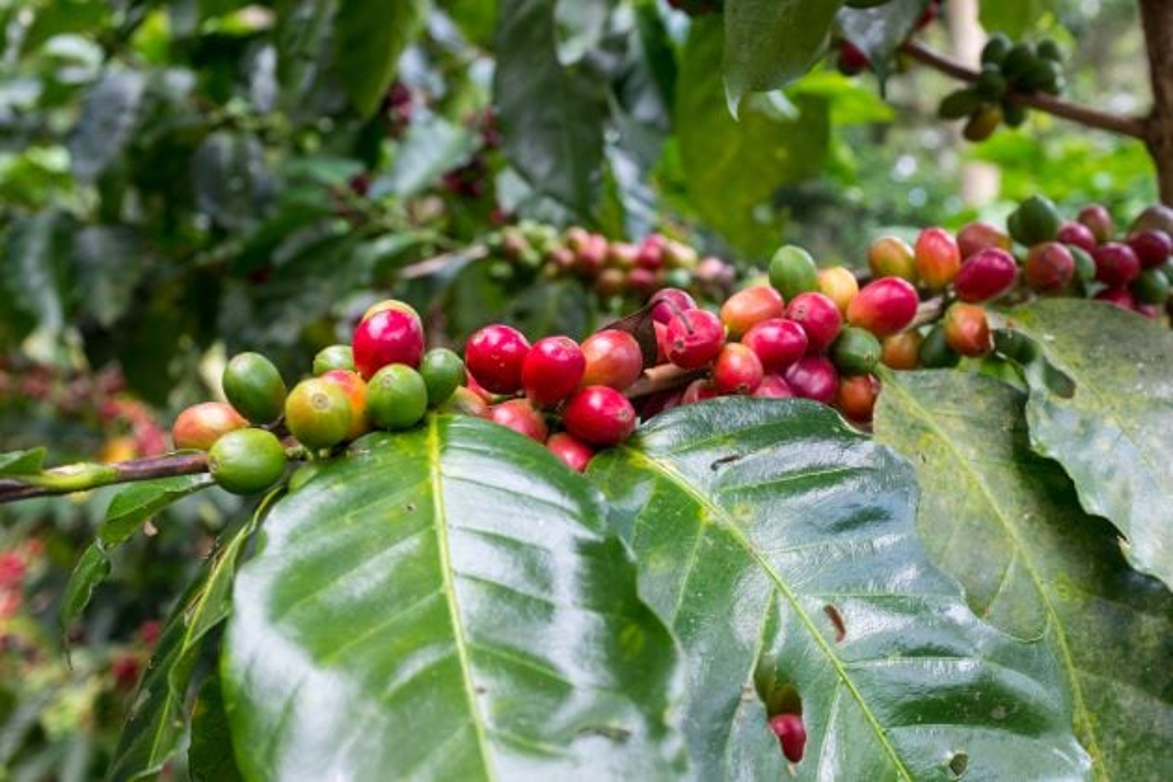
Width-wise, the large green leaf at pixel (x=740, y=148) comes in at 51 mm.
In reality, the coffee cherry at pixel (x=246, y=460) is 14 mm wide.
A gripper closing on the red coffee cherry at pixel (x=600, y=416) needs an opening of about 14 mm.
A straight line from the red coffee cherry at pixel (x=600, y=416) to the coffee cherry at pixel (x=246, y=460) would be 68 mm long.
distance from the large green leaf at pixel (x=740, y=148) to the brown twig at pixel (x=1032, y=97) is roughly 115 mm
